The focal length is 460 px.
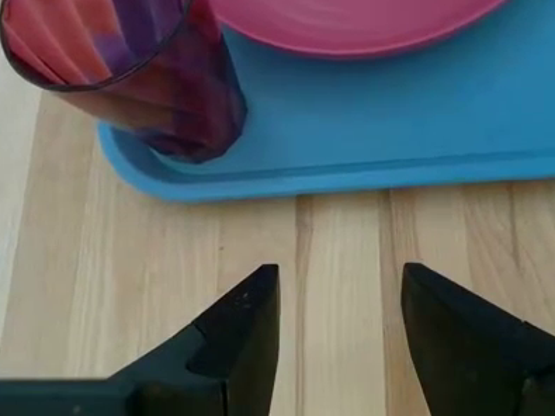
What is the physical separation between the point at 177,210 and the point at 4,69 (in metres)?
0.188

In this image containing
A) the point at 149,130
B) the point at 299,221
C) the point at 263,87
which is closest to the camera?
the point at 149,130

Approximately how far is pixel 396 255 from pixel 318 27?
0.151 metres

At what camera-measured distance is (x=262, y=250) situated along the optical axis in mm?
269

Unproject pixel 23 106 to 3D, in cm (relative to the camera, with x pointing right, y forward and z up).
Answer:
(-18.3, 33.7, 7.4)

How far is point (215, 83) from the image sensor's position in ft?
0.747

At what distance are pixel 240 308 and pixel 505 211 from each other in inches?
8.22

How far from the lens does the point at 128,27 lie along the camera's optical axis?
253 mm

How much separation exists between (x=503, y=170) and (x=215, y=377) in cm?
21.2

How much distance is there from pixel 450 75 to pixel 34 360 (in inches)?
12.05

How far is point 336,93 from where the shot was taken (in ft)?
0.922

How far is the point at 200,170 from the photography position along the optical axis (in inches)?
11.30

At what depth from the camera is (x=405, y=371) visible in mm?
234

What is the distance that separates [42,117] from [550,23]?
0.338 metres

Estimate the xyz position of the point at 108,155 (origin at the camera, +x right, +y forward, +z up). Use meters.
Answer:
(-0.103, 0.284, 0.032)

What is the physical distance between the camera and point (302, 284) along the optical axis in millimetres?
258

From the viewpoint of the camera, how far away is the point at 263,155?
282 millimetres

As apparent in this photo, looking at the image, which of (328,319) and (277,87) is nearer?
(328,319)

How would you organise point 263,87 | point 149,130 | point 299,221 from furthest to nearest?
point 263,87, point 299,221, point 149,130

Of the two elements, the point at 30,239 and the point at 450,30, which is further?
the point at 30,239

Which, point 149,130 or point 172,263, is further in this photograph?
point 172,263

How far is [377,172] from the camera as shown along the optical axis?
0.790 ft

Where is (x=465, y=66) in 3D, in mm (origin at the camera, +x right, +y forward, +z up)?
(113, 266, 84)
